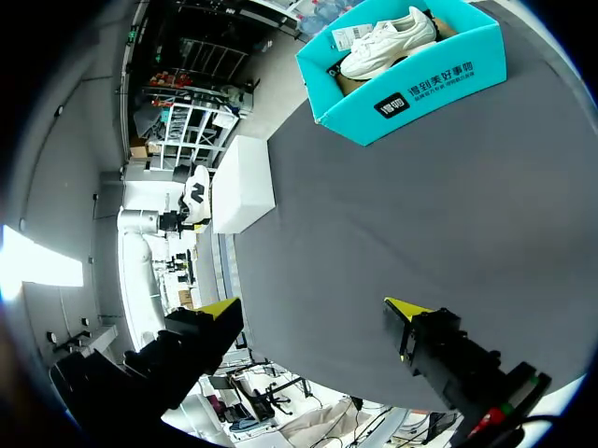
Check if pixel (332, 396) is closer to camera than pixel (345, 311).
nope

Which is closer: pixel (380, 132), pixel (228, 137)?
pixel (380, 132)

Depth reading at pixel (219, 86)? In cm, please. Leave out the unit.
251.7

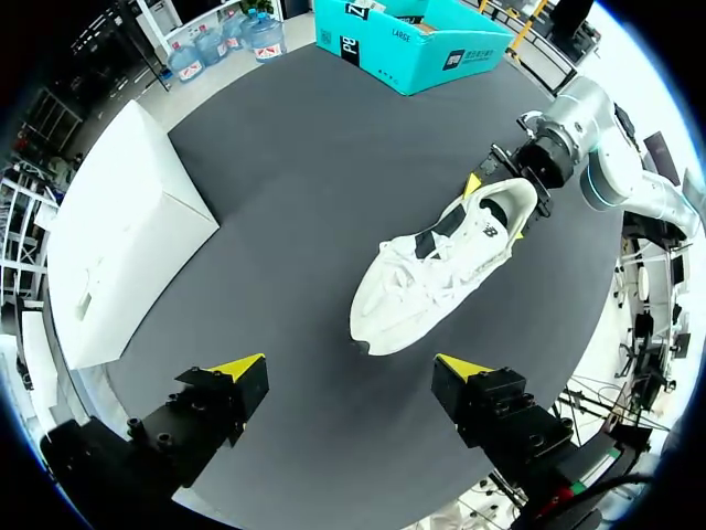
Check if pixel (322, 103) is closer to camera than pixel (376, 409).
nope

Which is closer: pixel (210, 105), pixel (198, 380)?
pixel (198, 380)

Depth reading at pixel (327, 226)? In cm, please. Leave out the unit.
30.8

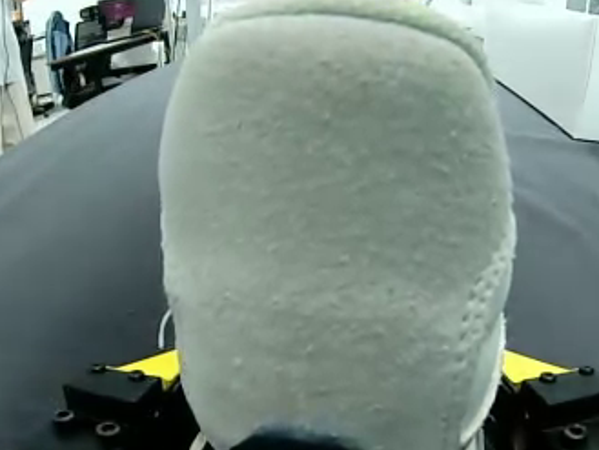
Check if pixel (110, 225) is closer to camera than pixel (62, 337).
nope

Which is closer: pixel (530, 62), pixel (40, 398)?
pixel (40, 398)

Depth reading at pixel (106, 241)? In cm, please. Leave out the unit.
21.1

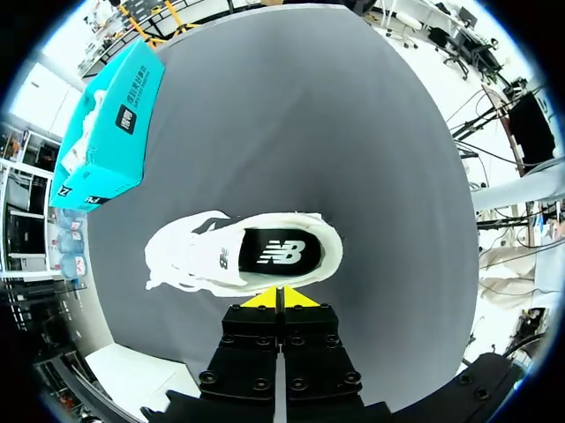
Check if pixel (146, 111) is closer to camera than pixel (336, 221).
nope

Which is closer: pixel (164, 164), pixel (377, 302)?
pixel (377, 302)

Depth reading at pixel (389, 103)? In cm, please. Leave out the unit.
27.4

